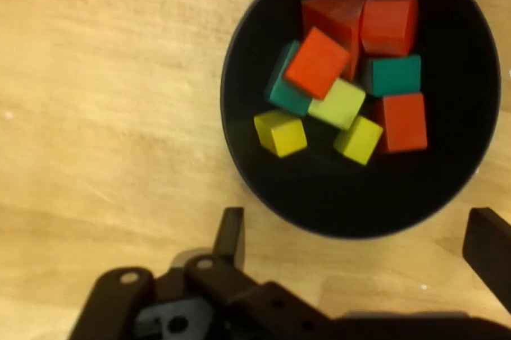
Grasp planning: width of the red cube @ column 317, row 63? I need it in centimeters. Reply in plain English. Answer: The width of the red cube @ column 317, row 63 is 2.9 centimeters.
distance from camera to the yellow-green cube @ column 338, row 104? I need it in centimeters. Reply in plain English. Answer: Looking through the camera, the yellow-green cube @ column 338, row 104 is about 27.4 centimeters away.
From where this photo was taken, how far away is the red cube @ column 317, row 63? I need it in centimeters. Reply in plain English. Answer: From the viewpoint of this photo, the red cube @ column 317, row 63 is 24.9 centimeters away.
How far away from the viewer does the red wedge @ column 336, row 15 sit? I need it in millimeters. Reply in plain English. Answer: The depth of the red wedge @ column 336, row 15 is 253 millimeters.
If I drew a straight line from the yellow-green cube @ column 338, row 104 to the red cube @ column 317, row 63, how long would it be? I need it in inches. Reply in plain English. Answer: The Euclidean distance from the yellow-green cube @ column 338, row 104 to the red cube @ column 317, row 63 measures 1.4 inches.
